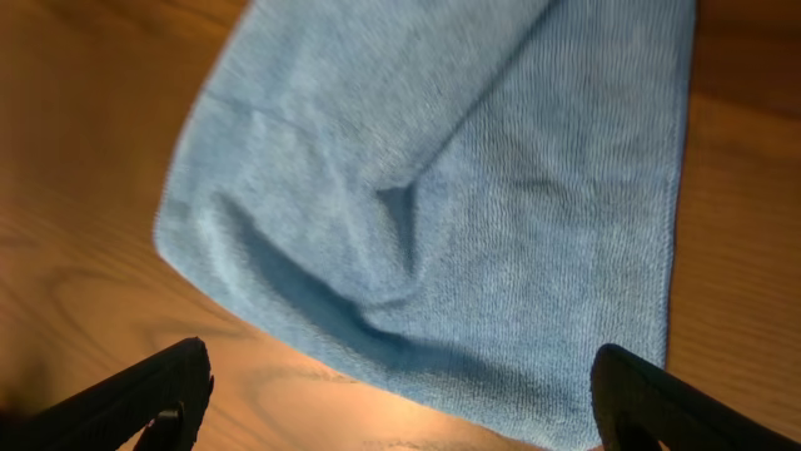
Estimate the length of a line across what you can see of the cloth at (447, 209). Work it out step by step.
Real span ~ 28.3 cm
Opposite edges: (166, 184), (672, 229)
Span in pixels = sqrt((672 - 166)**2 + (229 - 184)**2) = 508 px
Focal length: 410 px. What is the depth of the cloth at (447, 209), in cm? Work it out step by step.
Distance from the camera = focal length * real span / span in pixels = 410 * 28.3 / 508 = 22.8 cm
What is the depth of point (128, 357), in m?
0.320
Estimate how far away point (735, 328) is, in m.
0.183
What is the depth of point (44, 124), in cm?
30.9
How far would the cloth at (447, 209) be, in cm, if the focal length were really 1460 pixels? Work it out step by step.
Distance from the camera = focal length * real span / span in pixels = 1460 * 28.3 / 508 = 81.3 cm
